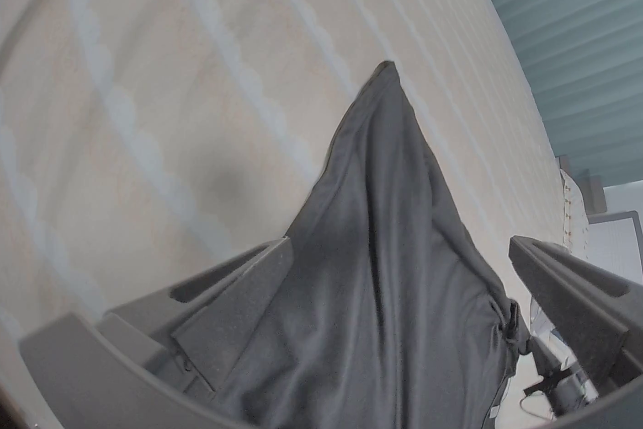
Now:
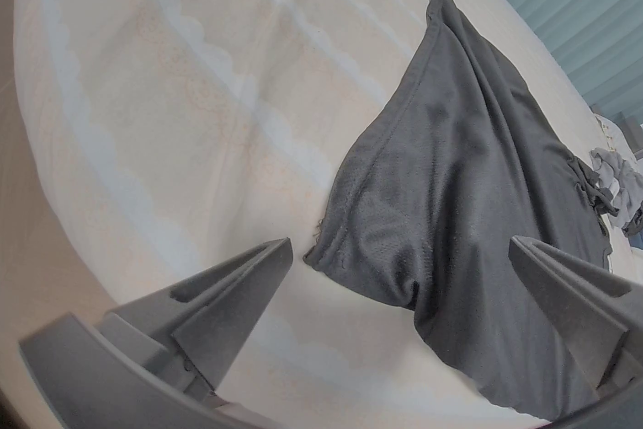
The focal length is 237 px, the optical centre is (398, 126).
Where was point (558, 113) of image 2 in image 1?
[514, 217]
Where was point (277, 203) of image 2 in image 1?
out of view
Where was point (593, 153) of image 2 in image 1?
hidden
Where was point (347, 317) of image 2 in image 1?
out of view
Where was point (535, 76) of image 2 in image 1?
[503, 168]
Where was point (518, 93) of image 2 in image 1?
[453, 250]
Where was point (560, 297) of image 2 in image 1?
on the gripper
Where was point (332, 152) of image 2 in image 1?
out of view
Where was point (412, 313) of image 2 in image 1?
out of view
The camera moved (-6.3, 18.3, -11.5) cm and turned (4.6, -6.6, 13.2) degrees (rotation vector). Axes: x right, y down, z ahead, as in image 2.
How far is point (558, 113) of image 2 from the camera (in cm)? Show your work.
Same point in image 1: (514, 217)
Lens distortion: too large to triangulate
Depth by eye ≈ 50.1 cm
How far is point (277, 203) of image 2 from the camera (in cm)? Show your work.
Same point in image 1: out of view, so can't triangulate
Depth by eye ≈ 9.8 cm
